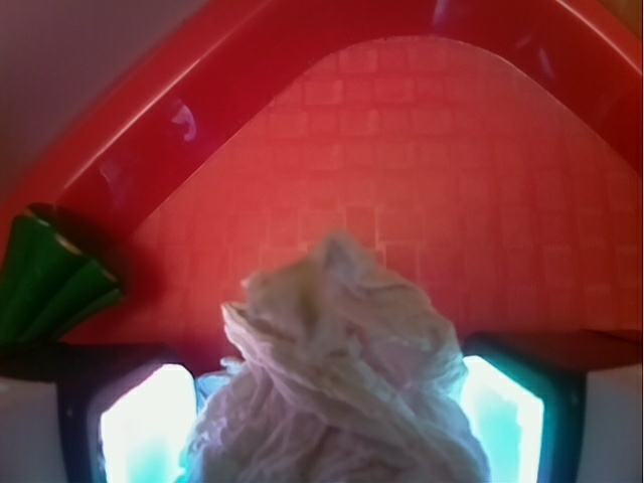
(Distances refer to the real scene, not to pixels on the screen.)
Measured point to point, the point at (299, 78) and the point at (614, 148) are 8 cm apart.
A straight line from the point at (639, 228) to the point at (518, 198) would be 3 cm long.
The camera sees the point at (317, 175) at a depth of 8 cm.
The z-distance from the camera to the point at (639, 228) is 7 cm.
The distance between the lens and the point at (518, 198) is 8 cm.
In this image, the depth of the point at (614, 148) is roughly 7 cm.
